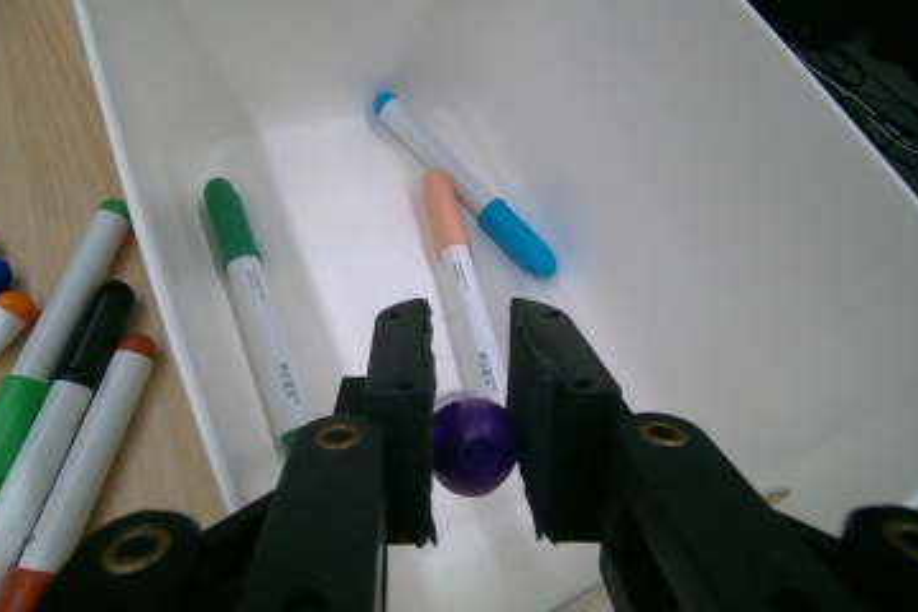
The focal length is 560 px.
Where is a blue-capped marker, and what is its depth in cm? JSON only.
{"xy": [470, 192], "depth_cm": 28.7}
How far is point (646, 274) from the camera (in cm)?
23.6
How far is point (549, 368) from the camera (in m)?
0.080
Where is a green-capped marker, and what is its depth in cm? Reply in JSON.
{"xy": [253, 307], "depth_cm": 23.2}
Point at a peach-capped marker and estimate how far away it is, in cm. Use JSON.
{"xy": [462, 271], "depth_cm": 26.2}
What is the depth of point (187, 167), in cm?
26.0
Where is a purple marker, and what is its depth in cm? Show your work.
Position in the image: (470, 447)
Edge pixels: (474, 396), (474, 495)
Span in the image = 495 - 396 = 99 px
Physical span ~ 1.6 cm
Distance = focal length * physical span / span in the image = 560 * 1.6 / 99 = 9.1 cm
